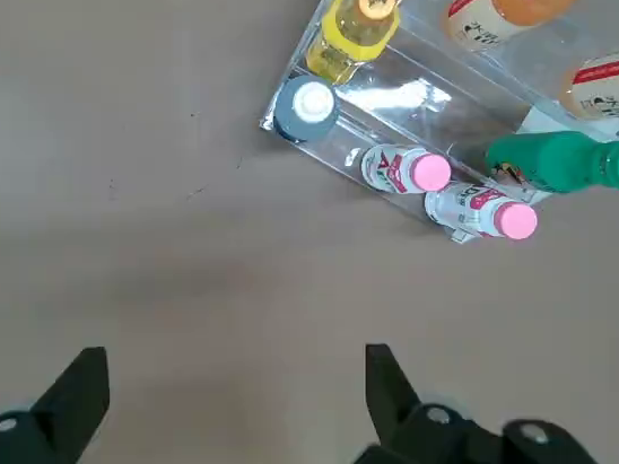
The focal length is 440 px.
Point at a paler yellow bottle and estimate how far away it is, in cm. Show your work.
Pixel: (356, 26)
Edge pixels: (325, 13), (383, 49)
Span in pixels = sqrt((383 - 325)**2 + (49 - 13)**2) = 68 px
Actual span ~ 6.0 cm
Depth = focal length * actual span / span in pixels = 440 * 6.0 / 68 = 38.8 cm
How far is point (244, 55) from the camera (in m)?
0.636
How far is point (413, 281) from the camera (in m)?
0.671
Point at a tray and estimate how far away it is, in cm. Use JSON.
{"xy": [410, 97], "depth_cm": 57.9}
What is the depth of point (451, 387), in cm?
68.7
